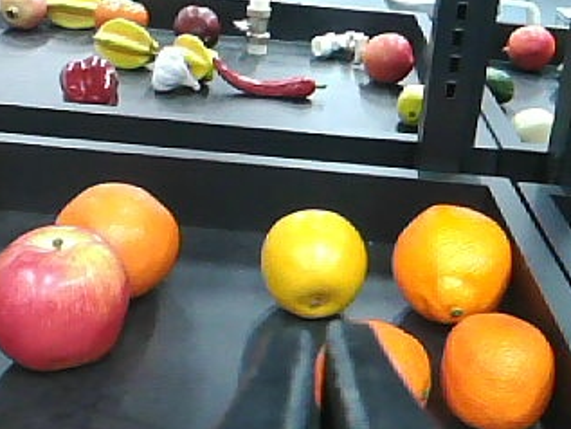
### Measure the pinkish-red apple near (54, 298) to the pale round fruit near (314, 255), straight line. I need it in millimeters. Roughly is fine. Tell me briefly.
Straight line: 193 mm.

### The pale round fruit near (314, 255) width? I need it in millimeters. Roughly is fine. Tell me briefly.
roughly 81 mm

